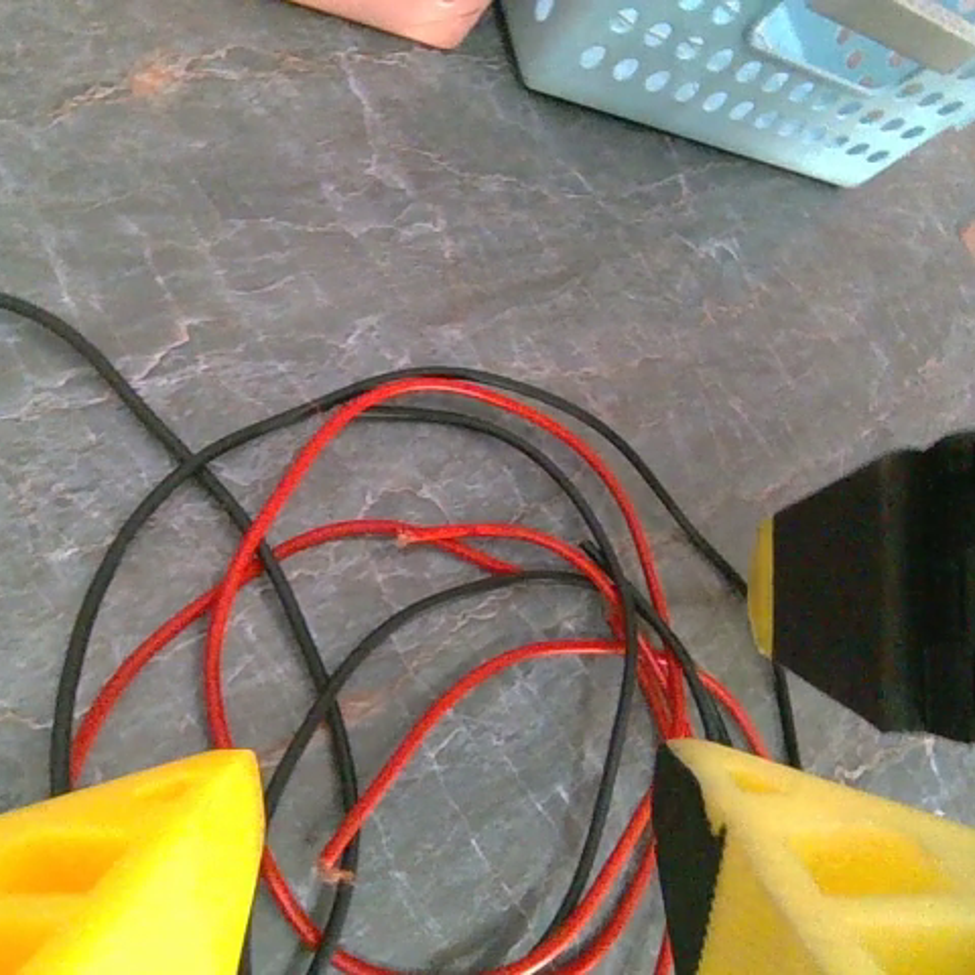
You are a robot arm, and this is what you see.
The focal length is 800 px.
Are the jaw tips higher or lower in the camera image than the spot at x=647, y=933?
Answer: In the camera image, the jaw tips appear higher than the spot at x=647, y=933.
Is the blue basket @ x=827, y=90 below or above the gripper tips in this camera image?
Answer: The blue basket @ x=827, y=90 appears above the gripper tips in the camera image.
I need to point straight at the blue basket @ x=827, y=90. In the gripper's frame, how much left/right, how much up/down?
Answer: The gripper should go 13.7 centimeters to the right and 7.7 centimeters up.
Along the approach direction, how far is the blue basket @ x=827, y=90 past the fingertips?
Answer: Still 26.3 centimeters.
